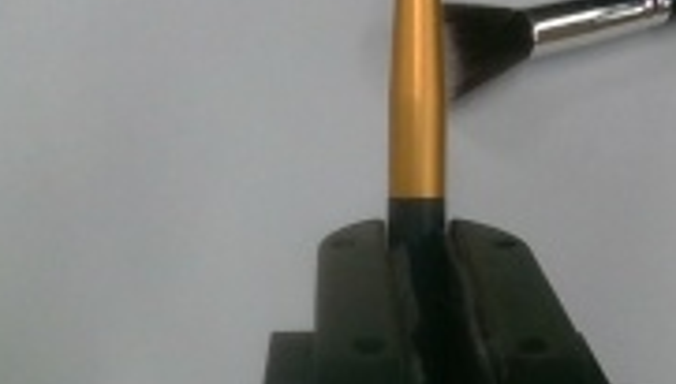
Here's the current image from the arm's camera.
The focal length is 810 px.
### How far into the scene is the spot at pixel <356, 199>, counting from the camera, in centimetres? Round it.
I'd estimate 20 cm.

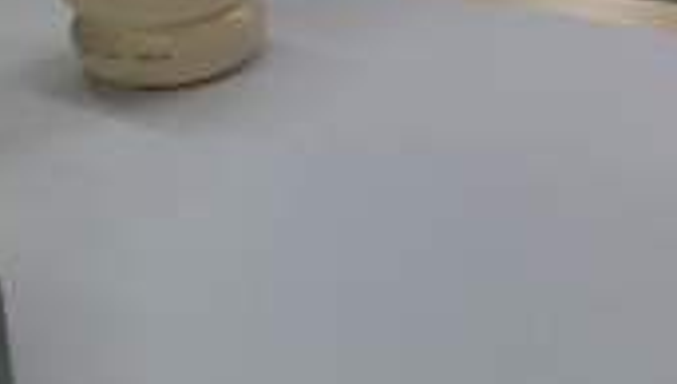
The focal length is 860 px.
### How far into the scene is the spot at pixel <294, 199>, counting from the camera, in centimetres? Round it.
I'd estimate 33 cm.

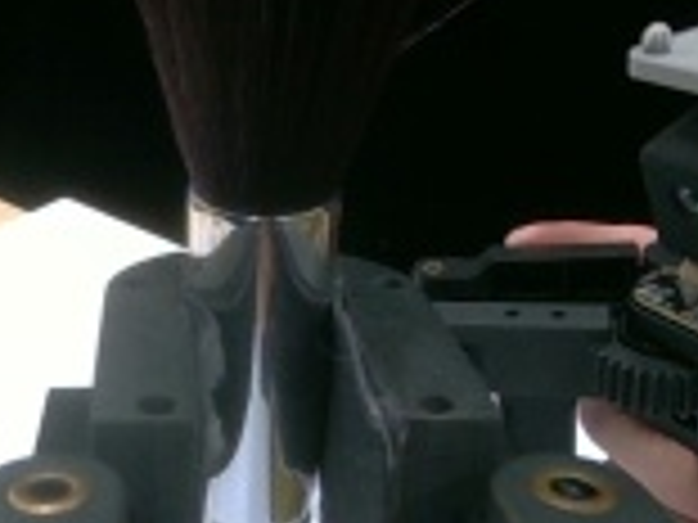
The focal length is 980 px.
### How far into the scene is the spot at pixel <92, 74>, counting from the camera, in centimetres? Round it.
I'd estimate 131 cm.

